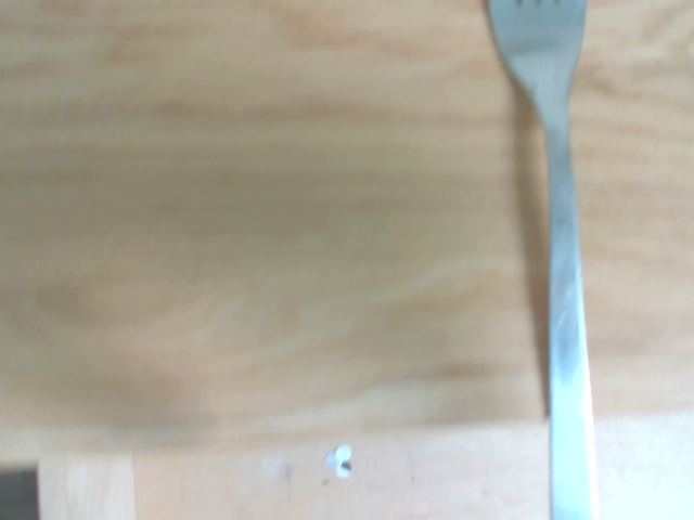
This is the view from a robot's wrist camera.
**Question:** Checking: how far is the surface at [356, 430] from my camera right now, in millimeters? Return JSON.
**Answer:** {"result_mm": 195}

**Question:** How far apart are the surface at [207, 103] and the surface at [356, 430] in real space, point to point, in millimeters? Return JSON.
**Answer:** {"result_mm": 107}

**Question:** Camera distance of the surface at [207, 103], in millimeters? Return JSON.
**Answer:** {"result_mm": 196}

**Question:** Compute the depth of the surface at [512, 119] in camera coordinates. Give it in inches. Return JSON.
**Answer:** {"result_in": 7.8}

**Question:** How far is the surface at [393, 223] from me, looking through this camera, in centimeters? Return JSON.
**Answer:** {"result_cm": 19.8}

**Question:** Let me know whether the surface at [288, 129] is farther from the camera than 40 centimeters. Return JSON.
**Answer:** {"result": false}

